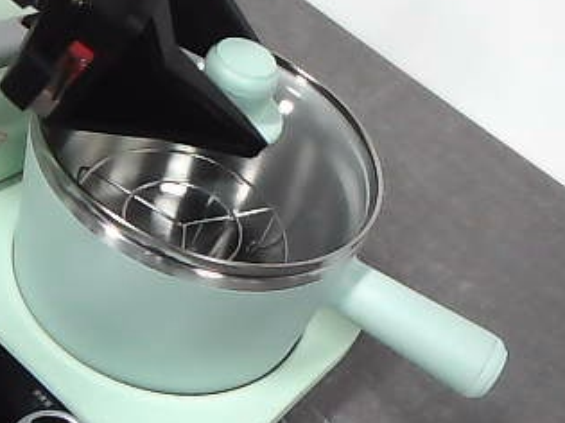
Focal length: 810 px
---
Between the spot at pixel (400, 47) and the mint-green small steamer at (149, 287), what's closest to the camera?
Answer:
The mint-green small steamer at (149, 287)
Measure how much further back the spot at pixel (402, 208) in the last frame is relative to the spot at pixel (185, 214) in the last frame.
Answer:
About 216mm
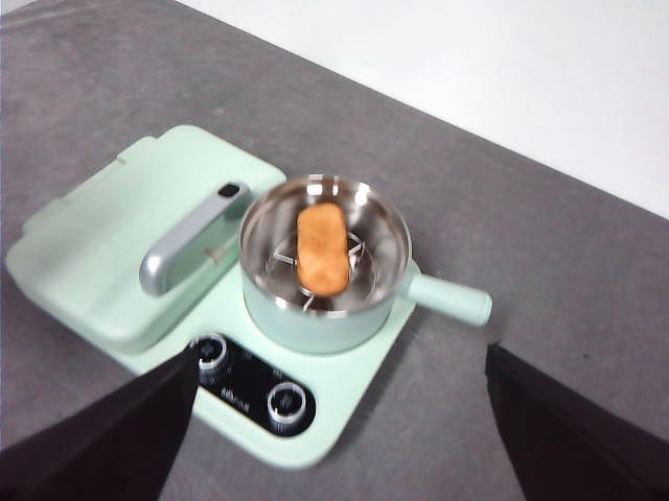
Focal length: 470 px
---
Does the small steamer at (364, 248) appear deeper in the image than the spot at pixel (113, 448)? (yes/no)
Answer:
Yes
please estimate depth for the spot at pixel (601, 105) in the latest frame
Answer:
About 640mm
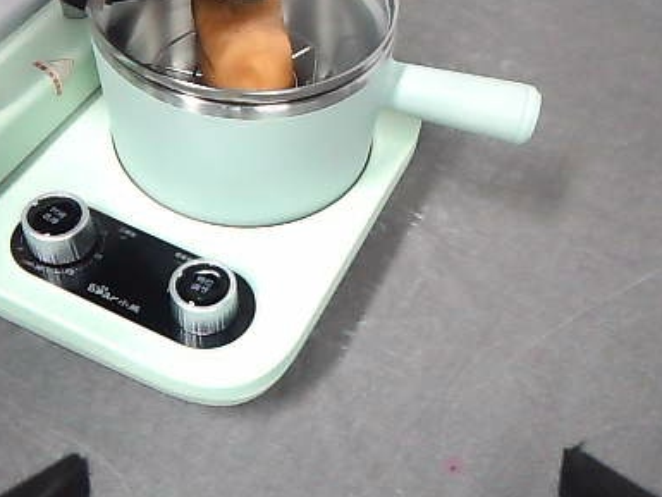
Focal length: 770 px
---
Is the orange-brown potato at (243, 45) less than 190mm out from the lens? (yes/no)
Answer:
No
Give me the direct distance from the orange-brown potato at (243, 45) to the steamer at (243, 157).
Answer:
About 60mm
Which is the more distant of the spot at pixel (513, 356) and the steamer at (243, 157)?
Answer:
The spot at pixel (513, 356)
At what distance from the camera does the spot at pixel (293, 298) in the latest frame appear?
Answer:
About 402mm
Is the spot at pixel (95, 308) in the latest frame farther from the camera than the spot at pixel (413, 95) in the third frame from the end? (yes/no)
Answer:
No
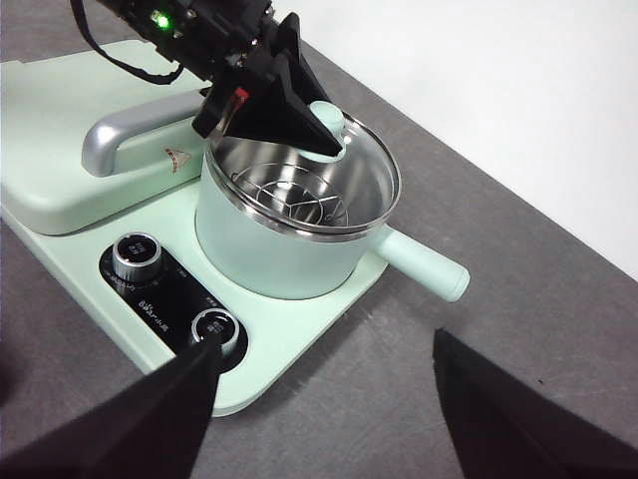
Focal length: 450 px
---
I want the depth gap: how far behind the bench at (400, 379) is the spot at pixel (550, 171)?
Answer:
About 239mm
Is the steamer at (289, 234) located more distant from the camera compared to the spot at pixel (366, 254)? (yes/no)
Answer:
No
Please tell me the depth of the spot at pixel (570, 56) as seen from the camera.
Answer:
About 589mm
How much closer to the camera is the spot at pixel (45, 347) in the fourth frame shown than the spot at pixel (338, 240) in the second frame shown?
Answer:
87mm
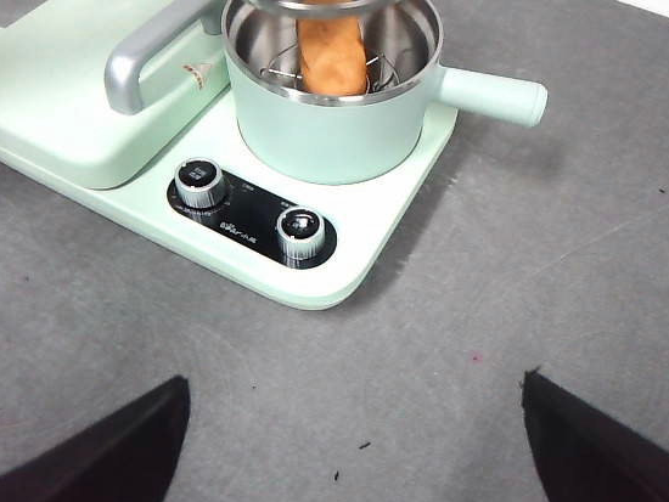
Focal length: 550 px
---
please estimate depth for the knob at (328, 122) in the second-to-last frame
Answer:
About 318mm
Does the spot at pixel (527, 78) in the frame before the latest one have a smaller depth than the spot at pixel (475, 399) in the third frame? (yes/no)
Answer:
No
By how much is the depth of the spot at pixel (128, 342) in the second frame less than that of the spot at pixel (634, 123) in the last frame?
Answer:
142mm
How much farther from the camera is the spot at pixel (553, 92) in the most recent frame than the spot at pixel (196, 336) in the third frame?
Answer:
198mm
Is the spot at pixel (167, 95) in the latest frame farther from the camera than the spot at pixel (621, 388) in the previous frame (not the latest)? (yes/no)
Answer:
No
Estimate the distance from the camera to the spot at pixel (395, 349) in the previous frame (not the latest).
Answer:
About 444mm
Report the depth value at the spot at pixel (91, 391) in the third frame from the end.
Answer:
About 418mm
